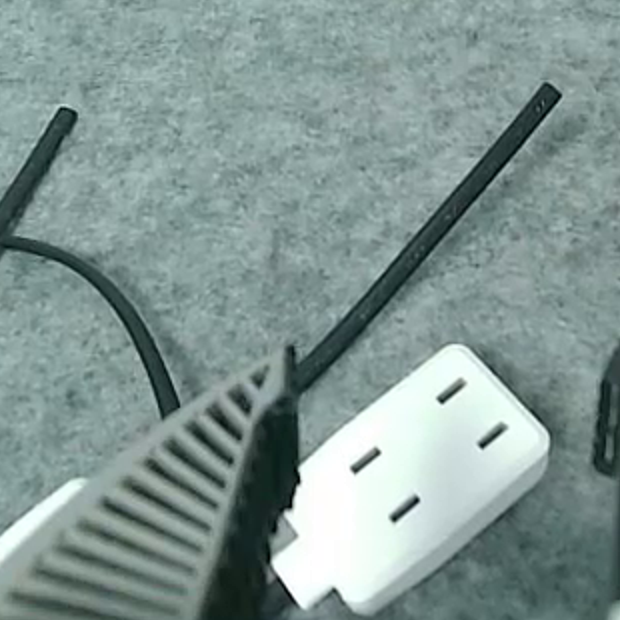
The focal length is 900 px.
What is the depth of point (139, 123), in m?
0.254
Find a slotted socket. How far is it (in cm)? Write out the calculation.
Position in the image: (421, 493)
Opposite edges: (287, 586), (510, 395)
Apparent span = √((510 - 287)² + (586 - 395)²) = 294 px
True span ≈ 5.7 cm
Distance = focal length · true span / apparent span = 900 · 5.7 / 294 = 17.4 cm
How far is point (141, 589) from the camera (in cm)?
8.2
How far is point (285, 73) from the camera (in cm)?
25.8
